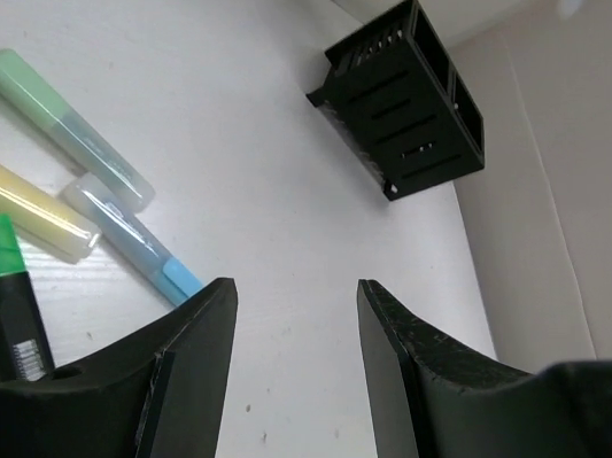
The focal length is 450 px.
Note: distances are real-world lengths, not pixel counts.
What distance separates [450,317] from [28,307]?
0.56m

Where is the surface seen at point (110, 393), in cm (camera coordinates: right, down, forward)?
(-2.6, 2.2, 5.9)

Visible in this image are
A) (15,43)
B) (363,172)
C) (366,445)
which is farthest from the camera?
(363,172)

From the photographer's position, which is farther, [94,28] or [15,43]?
[94,28]

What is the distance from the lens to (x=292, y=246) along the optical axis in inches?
16.62

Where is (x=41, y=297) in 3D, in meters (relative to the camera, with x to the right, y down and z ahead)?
(-0.145, 0.038, 0.246)

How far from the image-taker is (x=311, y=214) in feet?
1.51

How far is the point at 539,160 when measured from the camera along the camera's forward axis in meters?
0.79

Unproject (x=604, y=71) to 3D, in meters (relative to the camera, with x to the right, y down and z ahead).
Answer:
(0.485, -0.256, 0.720)

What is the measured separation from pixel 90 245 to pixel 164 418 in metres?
0.22

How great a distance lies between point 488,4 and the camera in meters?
0.76

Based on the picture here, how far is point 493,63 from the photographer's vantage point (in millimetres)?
839

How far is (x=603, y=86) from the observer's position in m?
0.72

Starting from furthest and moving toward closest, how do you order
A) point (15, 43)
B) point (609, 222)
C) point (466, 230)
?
point (466, 230), point (609, 222), point (15, 43)

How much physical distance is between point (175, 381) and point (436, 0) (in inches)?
31.37

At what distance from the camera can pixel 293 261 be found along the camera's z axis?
41.8 cm

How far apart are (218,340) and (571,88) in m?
0.83

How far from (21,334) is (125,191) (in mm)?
111

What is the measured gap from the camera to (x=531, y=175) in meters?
0.80

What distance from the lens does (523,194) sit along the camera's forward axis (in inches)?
31.62

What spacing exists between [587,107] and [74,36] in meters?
0.76

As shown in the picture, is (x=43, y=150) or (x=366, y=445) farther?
(x=366, y=445)
